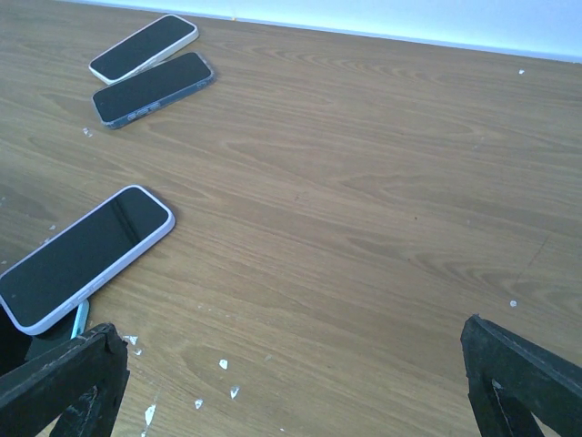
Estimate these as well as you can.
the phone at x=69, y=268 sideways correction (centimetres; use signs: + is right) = -19.6
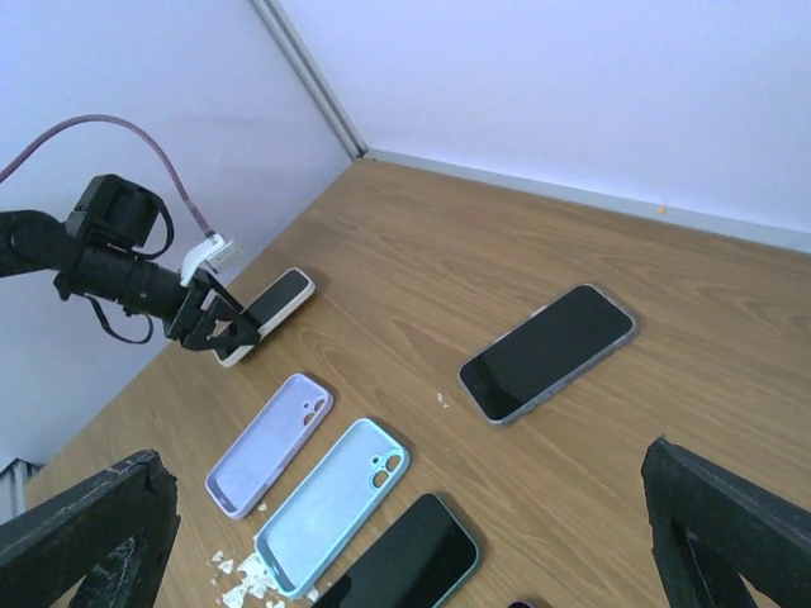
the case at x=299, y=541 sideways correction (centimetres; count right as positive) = -9.4
